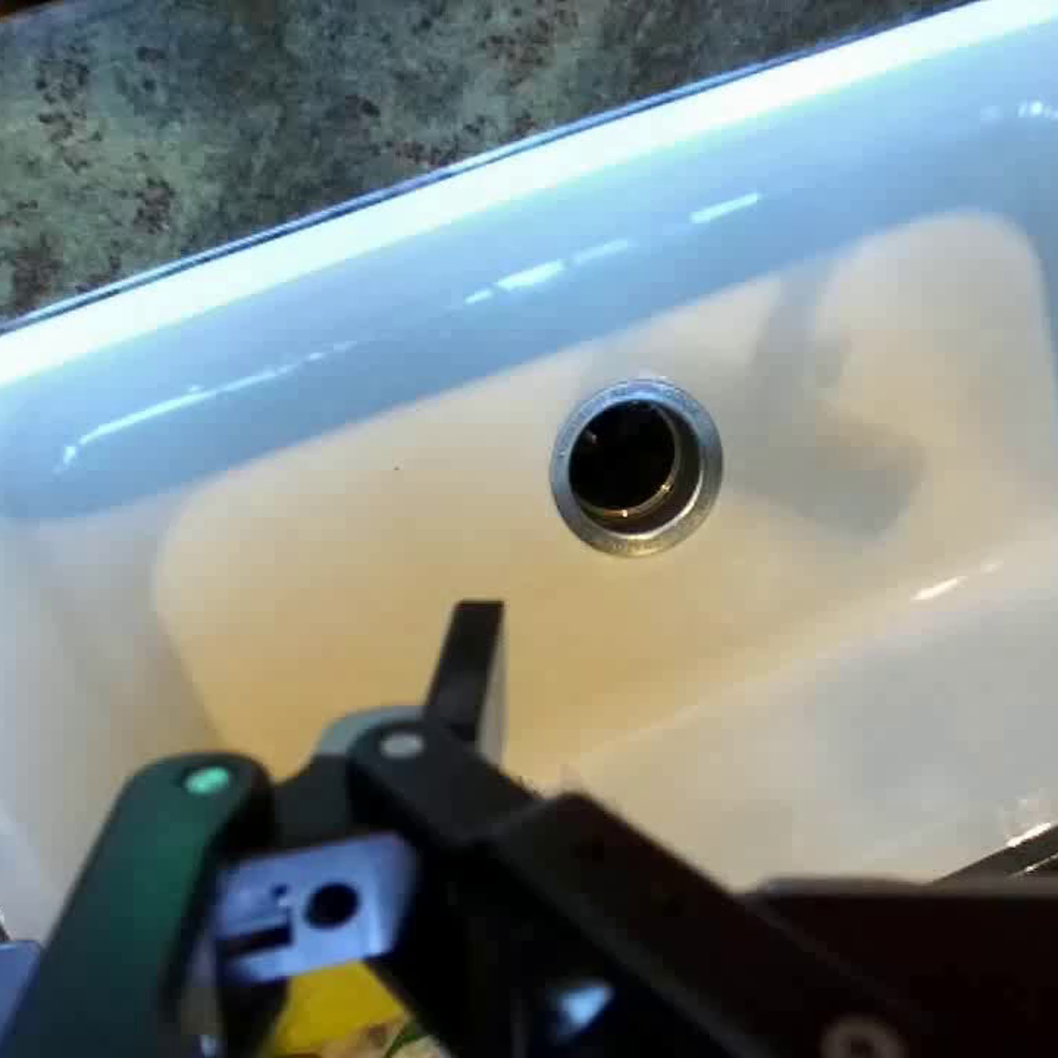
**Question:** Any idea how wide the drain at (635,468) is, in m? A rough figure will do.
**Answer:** The real width of the drain at (635,468) is roughly 0.11 m.

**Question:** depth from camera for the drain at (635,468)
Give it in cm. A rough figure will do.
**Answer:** From where the picture was taken, the drain at (635,468) is about 70 cm away.

